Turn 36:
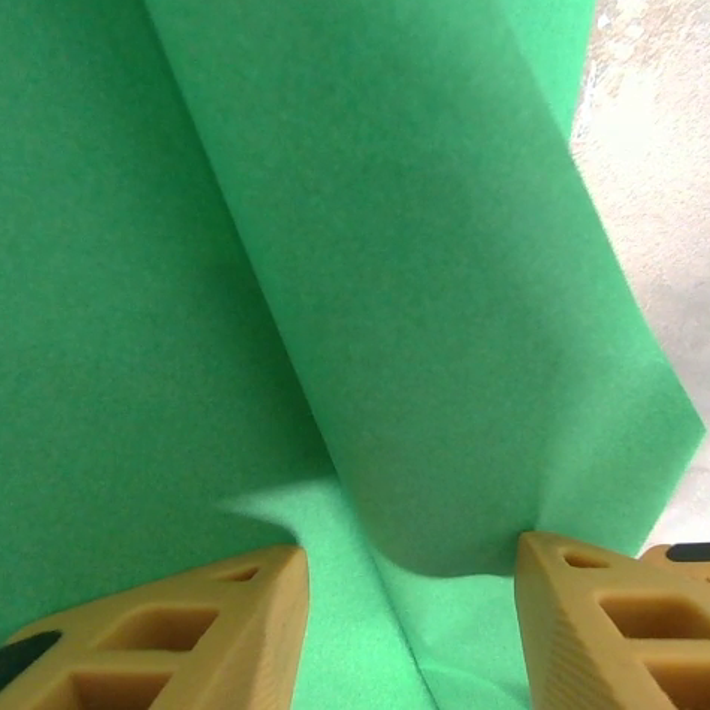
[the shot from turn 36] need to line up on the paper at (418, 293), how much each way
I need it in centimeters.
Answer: 0.2 cm right; 4.6 cm up.
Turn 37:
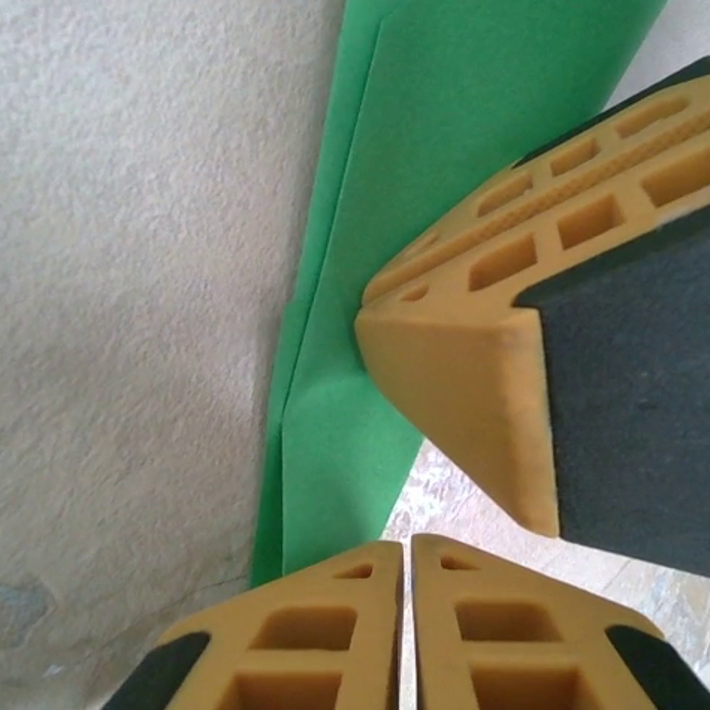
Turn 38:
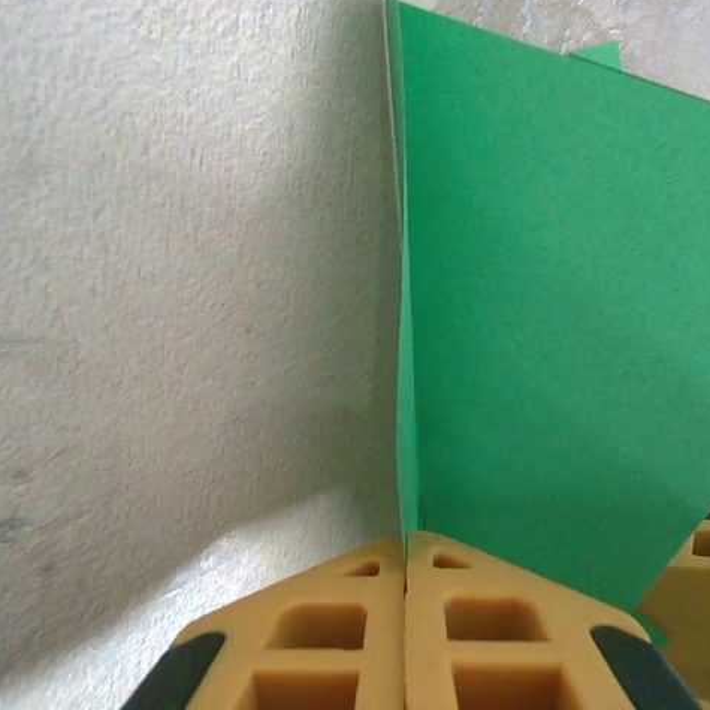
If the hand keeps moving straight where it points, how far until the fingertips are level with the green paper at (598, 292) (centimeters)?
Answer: Approx. 2.4 cm.
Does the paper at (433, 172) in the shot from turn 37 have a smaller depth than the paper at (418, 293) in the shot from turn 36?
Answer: No.
